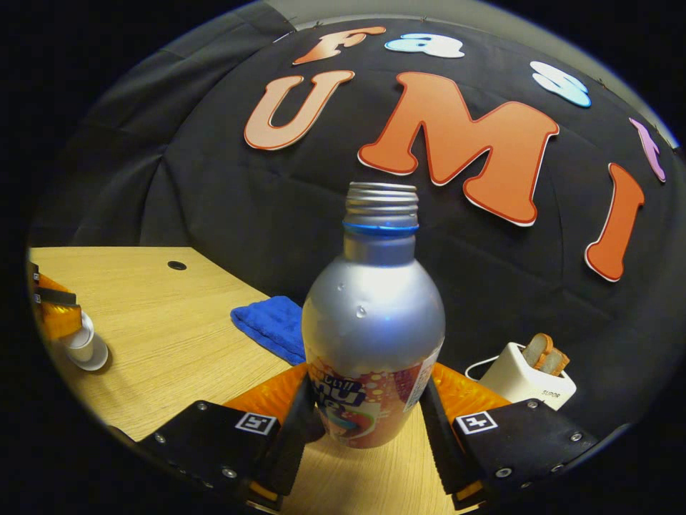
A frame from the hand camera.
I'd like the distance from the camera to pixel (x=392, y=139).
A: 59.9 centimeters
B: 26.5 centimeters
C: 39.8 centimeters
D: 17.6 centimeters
C: 39.8 centimeters
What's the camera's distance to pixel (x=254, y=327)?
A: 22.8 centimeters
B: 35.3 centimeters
B: 35.3 centimeters
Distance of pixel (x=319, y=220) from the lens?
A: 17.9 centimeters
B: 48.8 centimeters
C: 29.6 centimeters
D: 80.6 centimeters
B: 48.8 centimeters
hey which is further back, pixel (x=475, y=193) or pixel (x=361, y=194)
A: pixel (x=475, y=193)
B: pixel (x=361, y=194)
A: pixel (x=475, y=193)
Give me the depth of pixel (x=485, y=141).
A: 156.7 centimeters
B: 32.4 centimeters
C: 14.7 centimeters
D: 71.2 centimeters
B: 32.4 centimeters
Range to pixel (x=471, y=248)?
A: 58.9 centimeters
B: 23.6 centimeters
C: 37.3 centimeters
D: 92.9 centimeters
C: 37.3 centimeters
